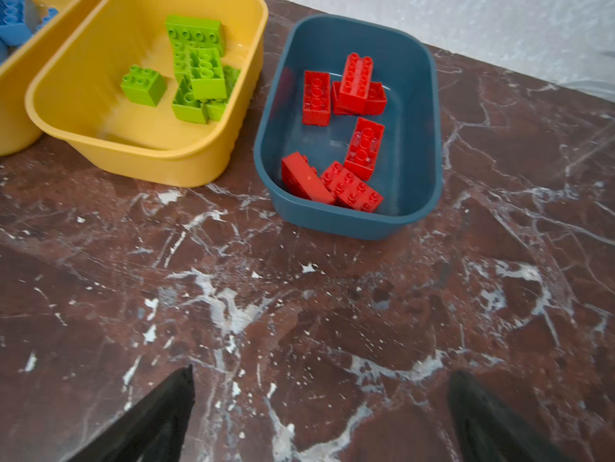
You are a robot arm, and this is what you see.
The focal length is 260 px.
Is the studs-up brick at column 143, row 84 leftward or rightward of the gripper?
Left
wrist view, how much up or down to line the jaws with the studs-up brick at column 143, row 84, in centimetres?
Up: 9.5 cm
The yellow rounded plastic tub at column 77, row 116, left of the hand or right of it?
Left
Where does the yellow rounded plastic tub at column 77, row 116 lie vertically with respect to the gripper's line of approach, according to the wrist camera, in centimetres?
Up: 6.9 cm
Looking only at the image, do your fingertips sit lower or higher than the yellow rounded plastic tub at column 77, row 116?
Lower
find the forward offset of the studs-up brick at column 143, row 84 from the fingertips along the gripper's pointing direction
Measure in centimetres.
26.4 cm
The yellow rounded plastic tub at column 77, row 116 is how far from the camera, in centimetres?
25.0 cm
